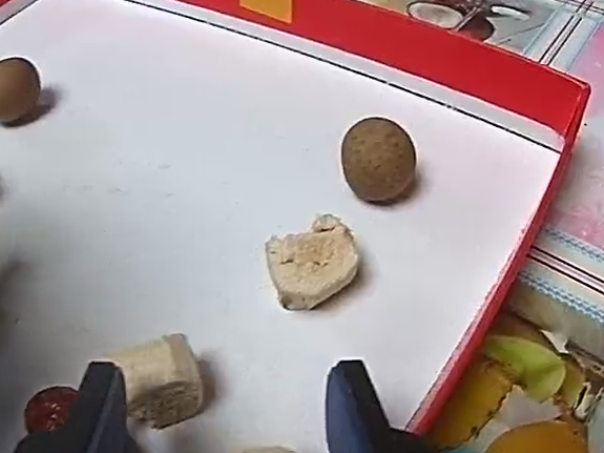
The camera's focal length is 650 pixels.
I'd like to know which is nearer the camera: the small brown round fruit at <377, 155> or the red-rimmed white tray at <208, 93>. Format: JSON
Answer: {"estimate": "small brown round fruit"}
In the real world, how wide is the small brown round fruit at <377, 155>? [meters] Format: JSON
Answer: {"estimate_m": 0.021}
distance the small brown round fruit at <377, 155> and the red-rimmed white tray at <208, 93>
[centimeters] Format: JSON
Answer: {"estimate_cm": 7.8}
